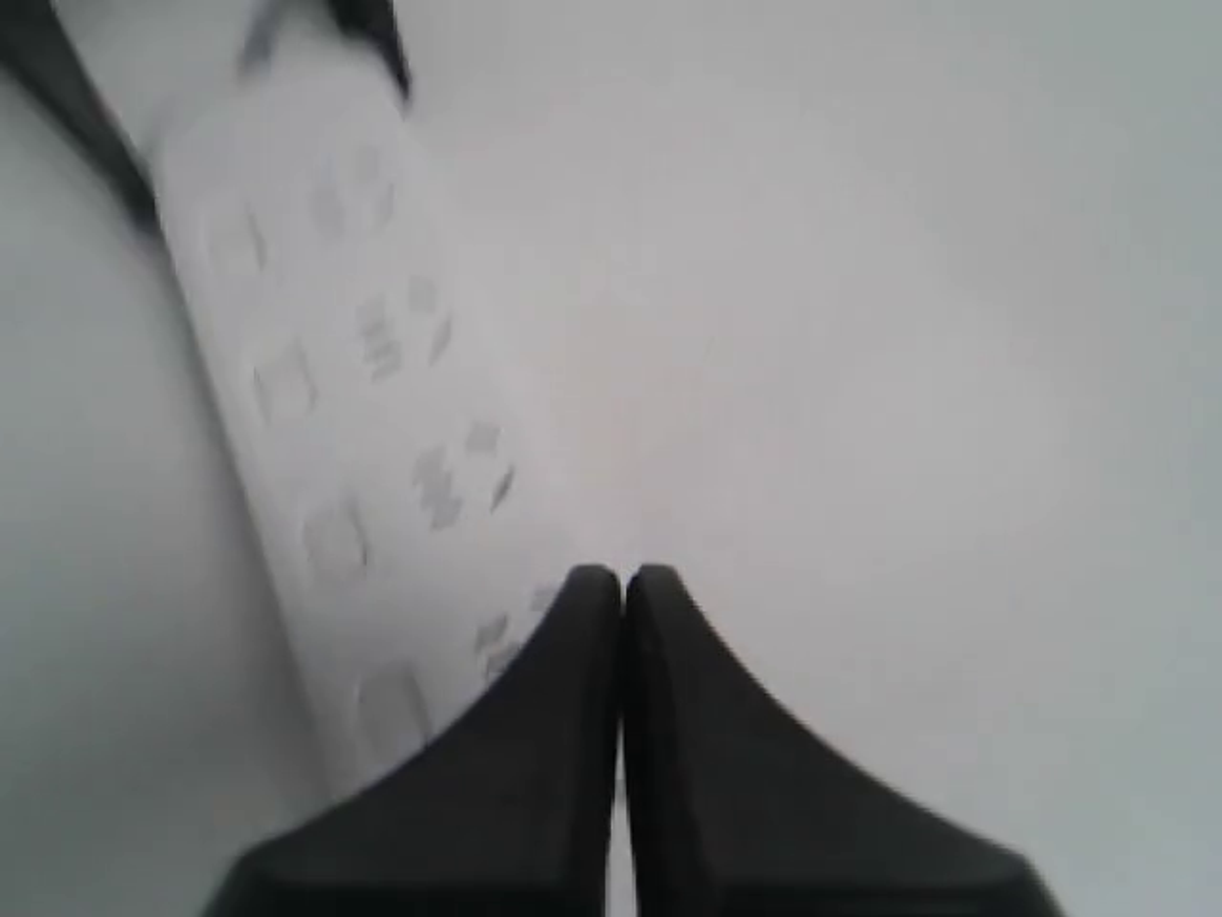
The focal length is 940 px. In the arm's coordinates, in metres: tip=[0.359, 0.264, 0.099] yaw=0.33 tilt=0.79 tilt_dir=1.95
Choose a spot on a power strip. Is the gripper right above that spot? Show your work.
Power strip: at (413, 526)
Going straight down, the gripper lands at: (623, 768)
Gap right in the image ≈ -0.052 m
Gap up in the image ≈ 0.054 m
Image right, in the arm's axes = (cos(yaw), sin(yaw)) = (cos(0.33), sin(0.33)) = (0.946, 0.324)
Image up, in the arm's axes = (-sin(yaw), cos(yaw)) = (-0.324, 0.946)
Move = gap right × image right + gap up × image up = -0.052 × (0.946, 0.324) + 0.054 × (-0.324, 0.946) = (-0.067, 0.034) m
New position = tip + move = (0.359, 0.264) + (-0.067, 0.034) = (0.292, 0.298) m
Length of the move = √((-0.067)² + 0.034²) = 0.075 m
Lined up (within 0.02 m)? 0.075 ≥ 0.02, so no
